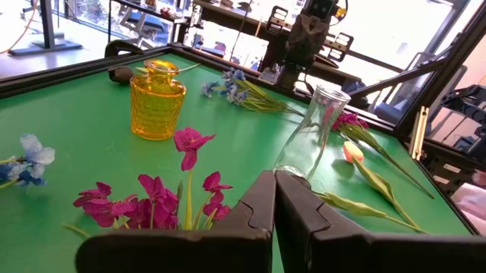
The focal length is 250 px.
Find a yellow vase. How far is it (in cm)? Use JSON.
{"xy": [157, 90], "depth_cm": 32.3}
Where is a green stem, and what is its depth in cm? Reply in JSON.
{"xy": [71, 227], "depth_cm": 21.2}
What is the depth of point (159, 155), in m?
0.330
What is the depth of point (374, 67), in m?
3.164
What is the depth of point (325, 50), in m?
0.545
